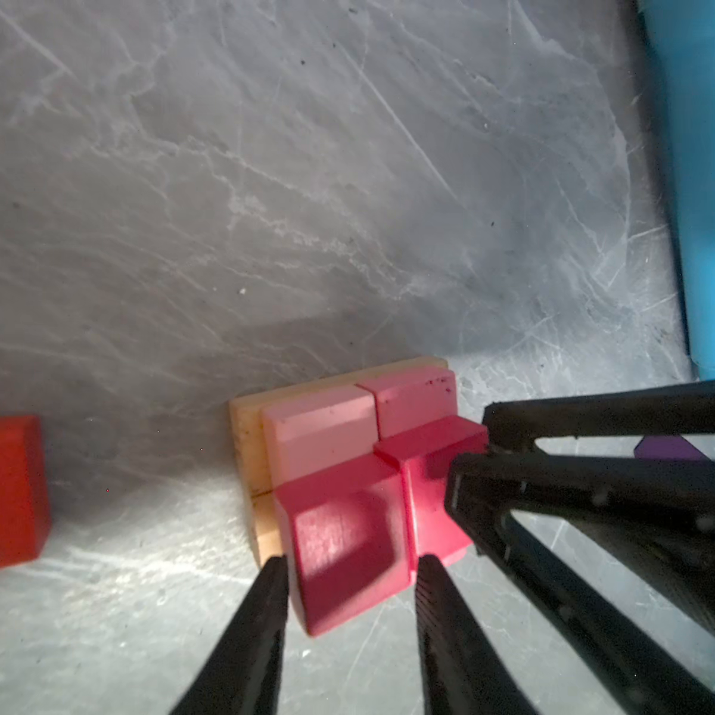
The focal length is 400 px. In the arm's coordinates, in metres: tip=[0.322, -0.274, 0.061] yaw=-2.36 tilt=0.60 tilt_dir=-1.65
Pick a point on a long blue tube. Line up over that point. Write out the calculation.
Long blue tube: at (707, 36)
Spot straight below the gripper: (345, 576)
Gap right in the picture ≈ 0.180 m
Gap up in the picture ≈ 0.169 m
Picture right, in the arm's axes = (cos(yaw), sin(yaw)) = (cos(-2.36), sin(-2.36)) = (-0.710, -0.704)
Picture up, in the arm's axes = (-sin(yaw), cos(yaw)) = (0.704, -0.710)
Move = gap right * picture right + gap up * picture up = 0.180 * (-0.710, -0.704) + 0.169 * (0.704, -0.710) = (-0.009, -0.247) m
Goal = tip + move = (0.322, -0.274) + (-0.009, -0.247) = (0.313, -0.521) m
Length of the move = sqrt((-0.009)^2 + (-0.247)^2) = 0.247 m
Already lined up (within 0.02 m)? 0.247 >= 0.02, so no
